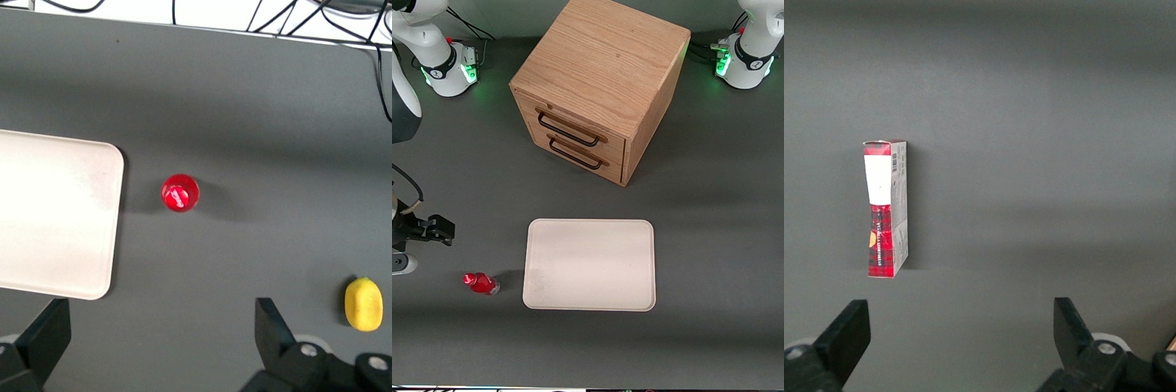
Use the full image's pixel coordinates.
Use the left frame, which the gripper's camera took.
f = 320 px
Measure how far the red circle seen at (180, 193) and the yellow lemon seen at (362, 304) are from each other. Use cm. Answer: Just about 36 cm.
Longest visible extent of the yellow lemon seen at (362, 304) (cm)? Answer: I'd guess 9 cm.
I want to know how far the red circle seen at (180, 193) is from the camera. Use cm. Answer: Around 35 cm.
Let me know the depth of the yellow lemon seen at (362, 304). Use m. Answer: 0.49 m, roughly.
